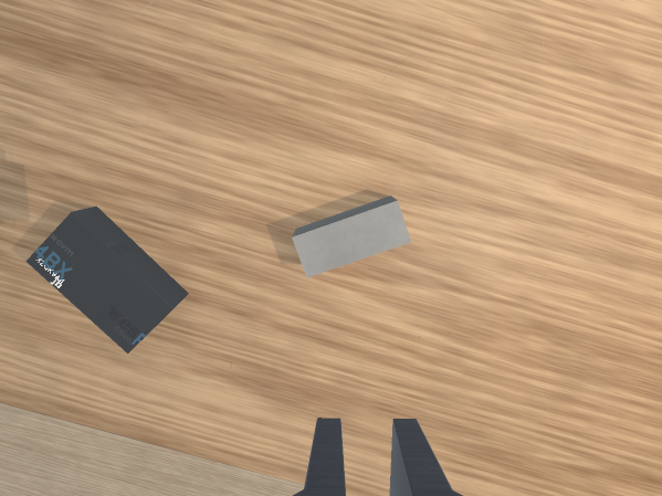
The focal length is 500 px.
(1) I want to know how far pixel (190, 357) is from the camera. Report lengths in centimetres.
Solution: 42.5 cm
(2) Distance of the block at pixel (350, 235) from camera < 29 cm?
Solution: no
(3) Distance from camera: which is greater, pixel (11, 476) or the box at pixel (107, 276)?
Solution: pixel (11, 476)
